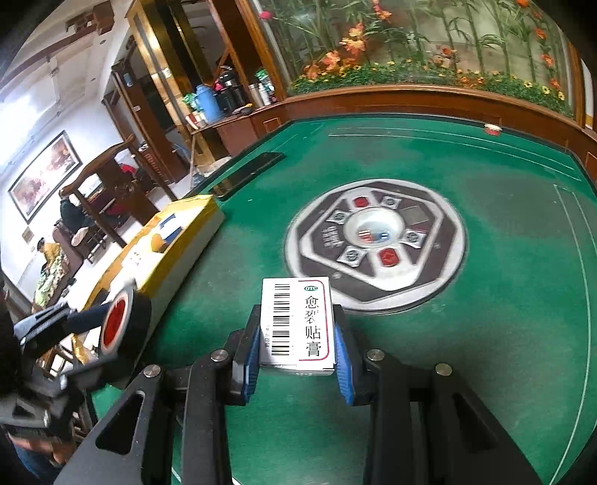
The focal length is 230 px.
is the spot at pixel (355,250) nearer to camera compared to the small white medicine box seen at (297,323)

No

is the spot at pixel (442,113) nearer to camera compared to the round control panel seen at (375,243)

No

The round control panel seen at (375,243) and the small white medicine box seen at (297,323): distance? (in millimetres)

140 millimetres

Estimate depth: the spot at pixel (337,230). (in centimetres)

24.3 centimetres

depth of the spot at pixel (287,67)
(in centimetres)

112.0 centimetres

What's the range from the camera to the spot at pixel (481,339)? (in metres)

0.118 metres

